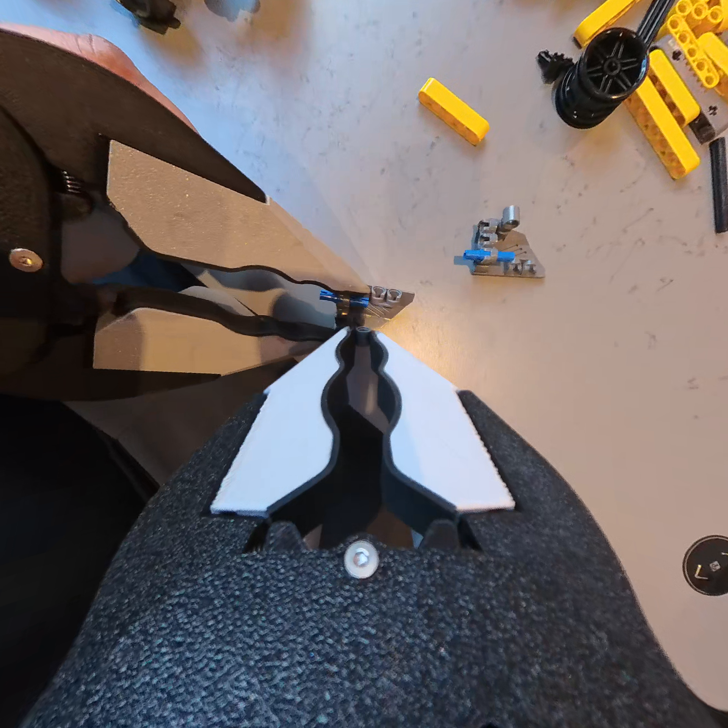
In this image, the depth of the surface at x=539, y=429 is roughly 17.0 cm.
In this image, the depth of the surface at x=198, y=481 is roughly 6.8 cm.
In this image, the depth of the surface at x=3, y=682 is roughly 14.6 cm.
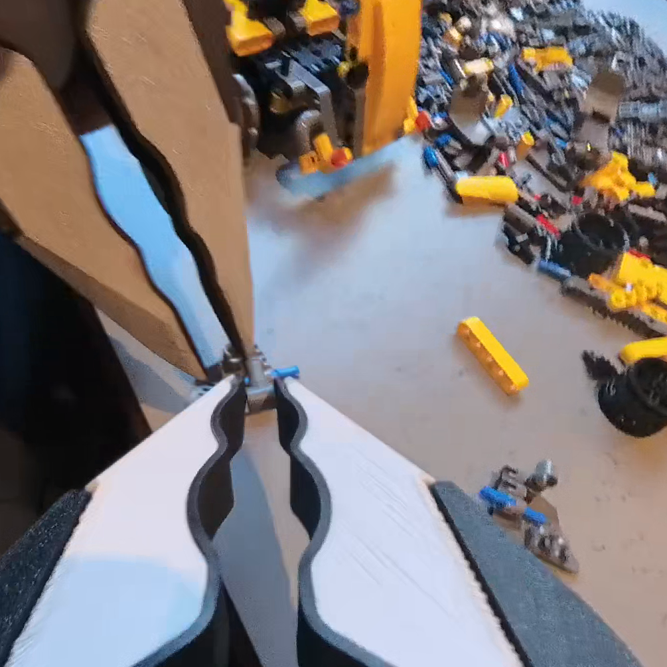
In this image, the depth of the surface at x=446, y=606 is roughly 7.0 cm.
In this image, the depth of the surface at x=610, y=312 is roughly 29.3 cm.
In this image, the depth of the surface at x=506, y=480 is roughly 20.3 cm.
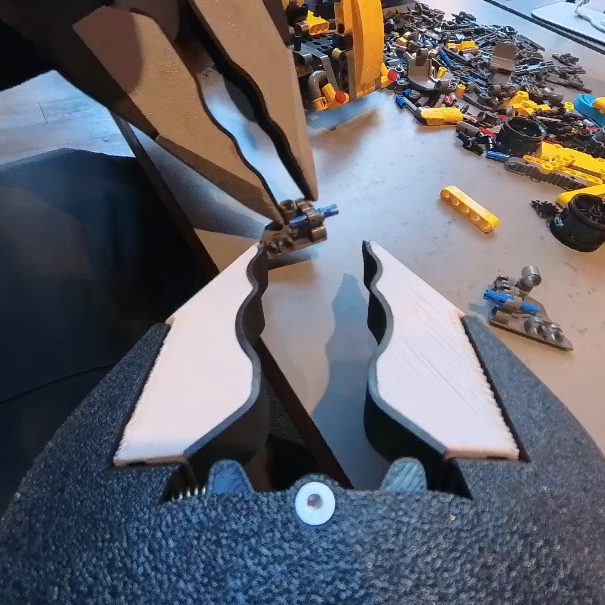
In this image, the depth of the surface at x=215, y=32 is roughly 12.8 cm.
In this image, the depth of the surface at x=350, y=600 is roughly 4.5 cm.
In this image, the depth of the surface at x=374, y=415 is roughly 7.5 cm.
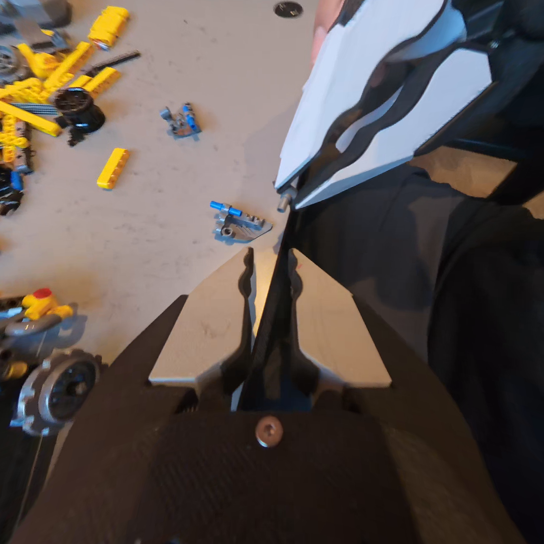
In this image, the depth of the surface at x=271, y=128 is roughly 21.3 cm.
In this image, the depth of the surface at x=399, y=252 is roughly 25.1 cm.
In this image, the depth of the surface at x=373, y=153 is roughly 10.9 cm.
